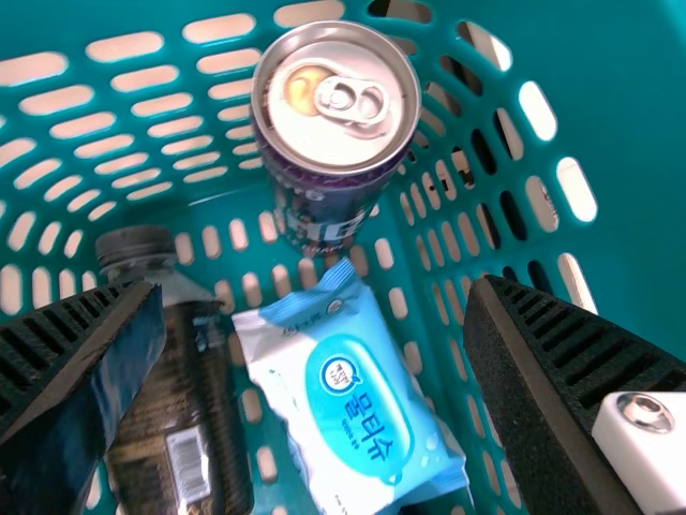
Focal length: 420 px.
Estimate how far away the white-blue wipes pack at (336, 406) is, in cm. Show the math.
Actual size ≈ 7.2 cm
Edges: (287, 432), (407, 371)
Apparent size = sqrt((407 - 287)^2 + (432 - 371)^2) = 135 px
Distance from the camera = focal length * actual size / apparent size = 420 * 7.2 / 135 = 22.4 cm
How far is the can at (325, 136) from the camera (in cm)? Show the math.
Actual size ≈ 5.4 cm
Edges: (261, 153), (419, 114)
Apparent size = sqrt((419 - 261)^2 + (153 - 114)^2) = 163 px
Distance from the camera = focal length * actual size / apparent size = 420 * 5.4 / 163 = 13.9 cm
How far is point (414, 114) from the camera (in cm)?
13.8
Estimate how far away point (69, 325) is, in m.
0.09
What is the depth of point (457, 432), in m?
0.26
